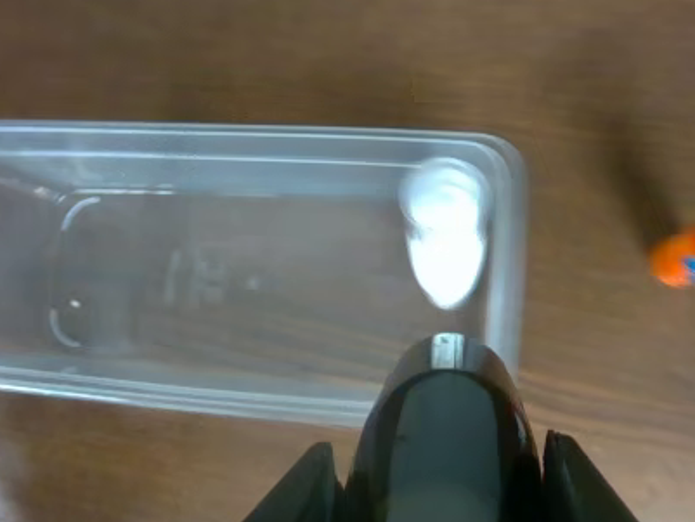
**Question:** Compute the depth of pixel (134,287) in camera coordinates.
**Answer:** Looks like 15.4in.

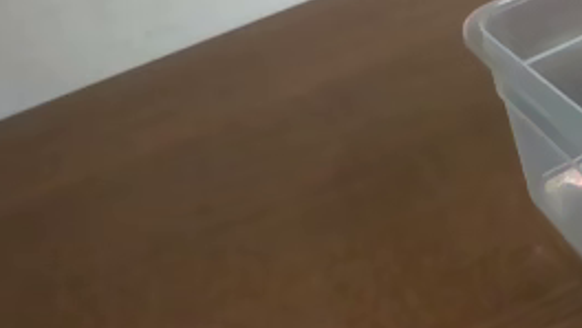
**Question:** Compute the depth of pixel (265,214) in camera coordinates.
**Answer:** Looks like 16.2in.

